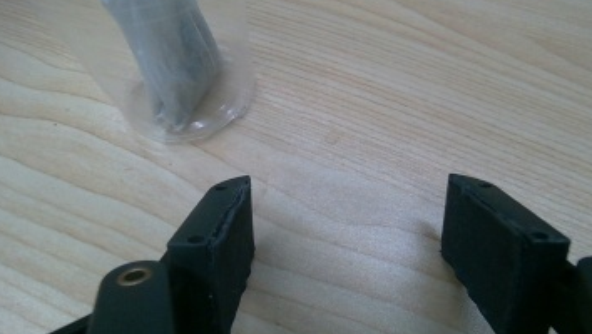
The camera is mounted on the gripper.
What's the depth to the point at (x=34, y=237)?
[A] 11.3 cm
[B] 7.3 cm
A
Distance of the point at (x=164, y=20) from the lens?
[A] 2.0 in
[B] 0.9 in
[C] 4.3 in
C
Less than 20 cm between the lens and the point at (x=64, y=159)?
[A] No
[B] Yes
B
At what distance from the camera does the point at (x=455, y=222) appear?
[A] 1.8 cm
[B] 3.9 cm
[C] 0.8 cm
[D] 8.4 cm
D
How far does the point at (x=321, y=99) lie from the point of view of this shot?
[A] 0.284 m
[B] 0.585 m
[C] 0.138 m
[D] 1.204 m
C
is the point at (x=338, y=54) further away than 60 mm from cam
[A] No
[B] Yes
B
